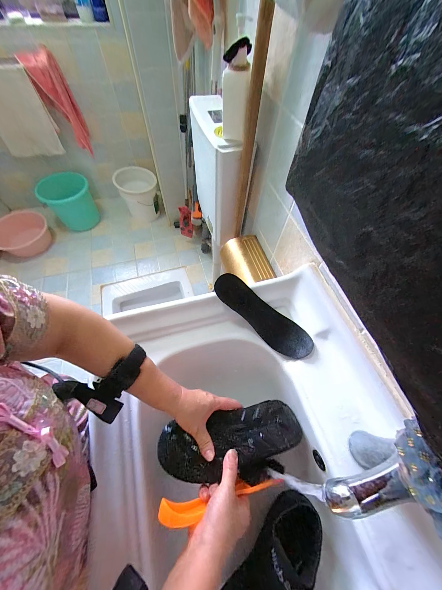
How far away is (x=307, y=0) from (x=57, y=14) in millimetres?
1351

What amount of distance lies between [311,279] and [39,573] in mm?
485

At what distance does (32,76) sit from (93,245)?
0.847 m

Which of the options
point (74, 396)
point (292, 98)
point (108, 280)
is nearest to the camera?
point (74, 396)

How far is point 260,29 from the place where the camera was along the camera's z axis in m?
0.380

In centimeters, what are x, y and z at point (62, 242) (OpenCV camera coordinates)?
(-112.4, -37.5, 149.6)

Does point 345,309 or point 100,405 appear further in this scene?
point 345,309

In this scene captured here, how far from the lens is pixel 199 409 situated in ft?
1.109

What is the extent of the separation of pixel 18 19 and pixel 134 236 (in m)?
1.025

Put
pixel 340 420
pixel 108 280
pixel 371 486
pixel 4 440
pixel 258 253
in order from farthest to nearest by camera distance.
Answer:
1. pixel 108 280
2. pixel 258 253
3. pixel 340 420
4. pixel 371 486
5. pixel 4 440

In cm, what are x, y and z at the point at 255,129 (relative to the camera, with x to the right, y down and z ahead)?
(8.8, -42.7, 54.3)

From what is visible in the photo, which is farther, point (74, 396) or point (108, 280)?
point (108, 280)

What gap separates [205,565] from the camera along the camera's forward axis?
0.229m

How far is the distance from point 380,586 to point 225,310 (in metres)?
0.443

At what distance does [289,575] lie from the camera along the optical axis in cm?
27.6

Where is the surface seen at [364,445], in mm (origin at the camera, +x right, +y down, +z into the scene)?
(221, 232, 325)

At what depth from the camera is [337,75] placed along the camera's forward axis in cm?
14.7

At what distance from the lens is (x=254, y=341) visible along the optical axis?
1.455 feet

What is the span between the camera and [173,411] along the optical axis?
0.327 m

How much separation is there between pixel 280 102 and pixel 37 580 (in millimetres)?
749

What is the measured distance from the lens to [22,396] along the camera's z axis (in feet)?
0.567

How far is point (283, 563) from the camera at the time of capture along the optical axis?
28.5 cm

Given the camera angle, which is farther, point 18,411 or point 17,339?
point 17,339
